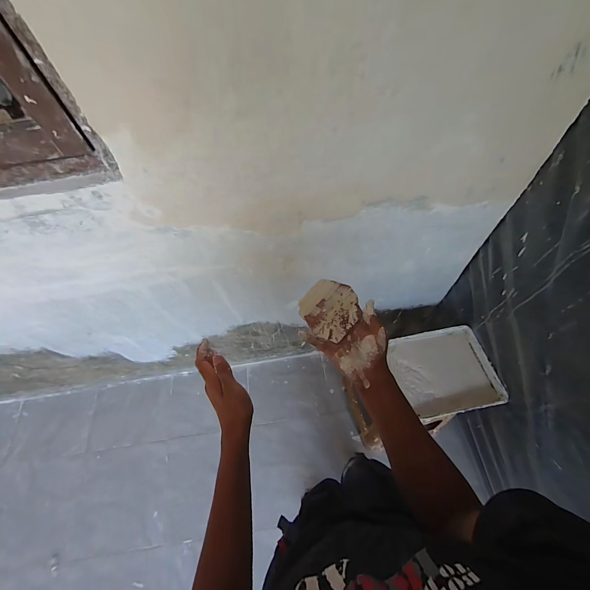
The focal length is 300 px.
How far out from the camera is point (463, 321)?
3.472ft

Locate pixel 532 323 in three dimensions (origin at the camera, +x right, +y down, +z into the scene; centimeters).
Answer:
(60.4, 7.3, 75.2)

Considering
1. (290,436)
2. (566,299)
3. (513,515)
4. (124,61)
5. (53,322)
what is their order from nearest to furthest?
(513,515) < (124,61) < (566,299) < (53,322) < (290,436)

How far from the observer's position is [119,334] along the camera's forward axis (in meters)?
1.091

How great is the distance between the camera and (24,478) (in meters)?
1.358

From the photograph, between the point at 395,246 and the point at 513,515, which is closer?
the point at 513,515

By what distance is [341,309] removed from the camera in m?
0.511

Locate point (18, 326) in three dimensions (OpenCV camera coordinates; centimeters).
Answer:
(-89.9, 10.2, 96.2)

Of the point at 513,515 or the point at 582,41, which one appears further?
the point at 582,41

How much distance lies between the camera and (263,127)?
513 millimetres

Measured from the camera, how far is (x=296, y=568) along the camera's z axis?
34.0cm

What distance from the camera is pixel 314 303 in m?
0.514

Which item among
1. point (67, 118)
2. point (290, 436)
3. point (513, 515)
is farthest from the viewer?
point (290, 436)

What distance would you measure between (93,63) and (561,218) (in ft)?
2.934

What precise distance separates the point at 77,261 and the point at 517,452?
4.396ft

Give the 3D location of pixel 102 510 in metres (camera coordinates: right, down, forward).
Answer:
(-0.823, 0.921, 1.265)

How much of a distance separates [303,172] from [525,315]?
0.683 m

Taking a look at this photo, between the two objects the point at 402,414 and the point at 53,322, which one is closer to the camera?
the point at 402,414

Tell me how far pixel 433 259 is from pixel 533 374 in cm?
40.8

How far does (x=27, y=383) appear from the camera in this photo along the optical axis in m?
1.404

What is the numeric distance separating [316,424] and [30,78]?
4.483ft

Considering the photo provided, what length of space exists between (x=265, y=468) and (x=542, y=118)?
1.431 meters

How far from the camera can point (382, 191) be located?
25.96 inches
